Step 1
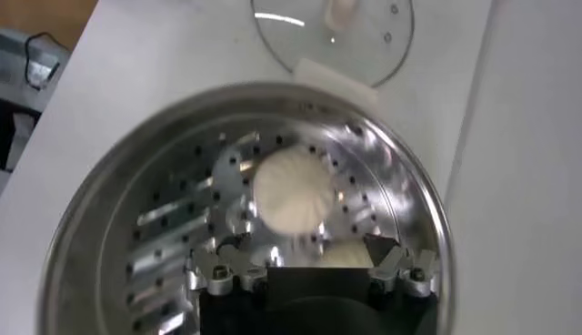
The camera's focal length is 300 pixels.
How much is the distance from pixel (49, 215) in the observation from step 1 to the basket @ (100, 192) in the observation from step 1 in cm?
Roughly 23.5 cm.
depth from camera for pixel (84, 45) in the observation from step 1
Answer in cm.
Roughly 39.6 cm.
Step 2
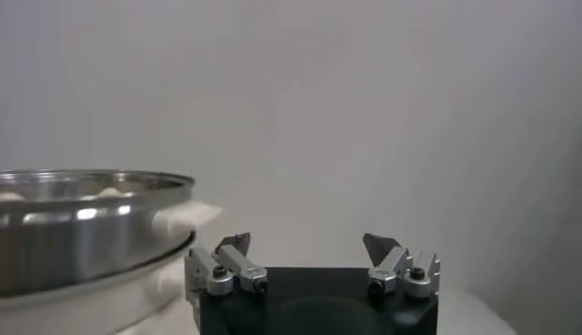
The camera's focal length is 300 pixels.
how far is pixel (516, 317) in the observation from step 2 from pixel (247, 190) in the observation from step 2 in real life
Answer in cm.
Roughly 53.2 cm.
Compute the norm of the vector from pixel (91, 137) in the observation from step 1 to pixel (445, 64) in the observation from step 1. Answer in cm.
Roughly 57.1 cm.
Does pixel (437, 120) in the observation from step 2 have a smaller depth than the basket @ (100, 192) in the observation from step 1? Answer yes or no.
No.
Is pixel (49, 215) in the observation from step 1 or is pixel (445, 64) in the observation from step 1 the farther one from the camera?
Pixel (445, 64) in the observation from step 1.
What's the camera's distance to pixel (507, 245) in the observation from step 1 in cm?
Roughly 52.7 cm.
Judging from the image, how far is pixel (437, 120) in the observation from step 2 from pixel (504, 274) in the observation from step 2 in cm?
Roughly 29.5 cm.
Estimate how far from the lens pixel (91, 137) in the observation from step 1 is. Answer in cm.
Roughly 38.5 cm.
